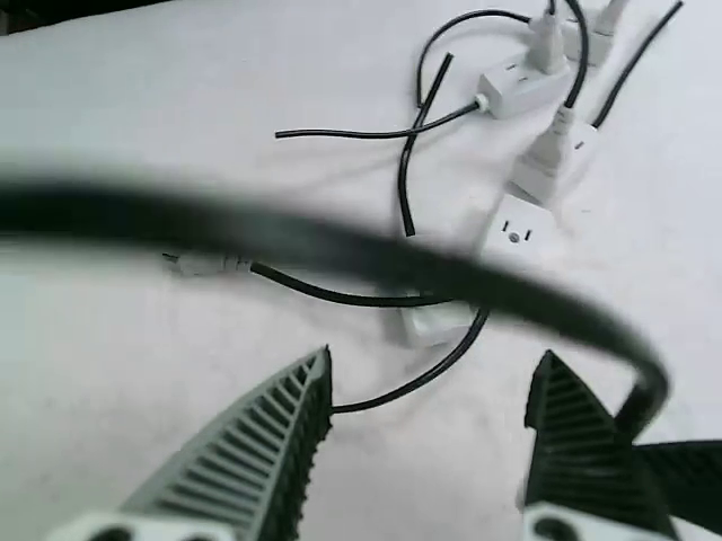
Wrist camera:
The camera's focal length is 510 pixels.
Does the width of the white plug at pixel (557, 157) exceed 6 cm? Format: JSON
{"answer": false}
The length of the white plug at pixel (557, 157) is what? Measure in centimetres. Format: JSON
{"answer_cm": 4.6}
